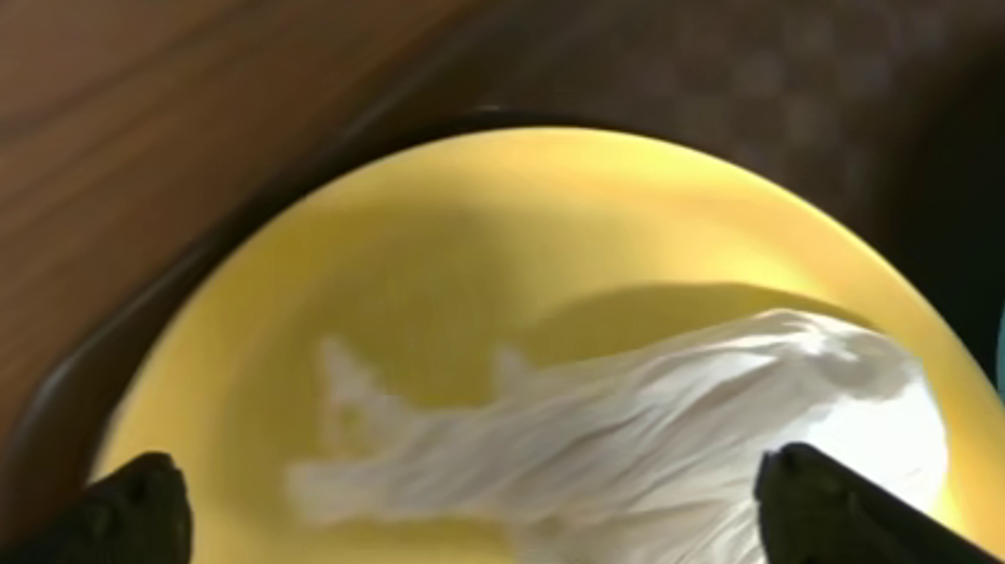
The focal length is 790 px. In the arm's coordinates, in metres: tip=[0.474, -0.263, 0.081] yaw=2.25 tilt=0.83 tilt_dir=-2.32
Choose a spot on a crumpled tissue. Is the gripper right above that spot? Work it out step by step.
Crumpled tissue: pixel (656, 454)
Going straight down, the gripper lands at: (505, 497)
Gap right in the picture ≈ 0.028 m
Gap up in the picture ≈ 0.007 m
Picture right, in the arm's axes = (cos(yaw), sin(yaw)) = (cos(2.25), sin(2.25)) = (-0.628, 0.778)
Picture up, in the arm's axes = (-sin(yaw), cos(yaw)) = (-0.778, -0.628)
Move = gap right × picture right + gap up × picture up = 0.028 × (-0.628, 0.778) + 0.007 × (-0.778, -0.628) = (-0.023, 0.017) m
New position = tip + move = (0.474, -0.263) + (-0.023, 0.017) = (0.451, -0.246) m
Length of the move = √((-0.023)² + 0.017²) = 0.029 m
Lined up (within 0.02 m)? 0.029 ≥ 0.02, so no
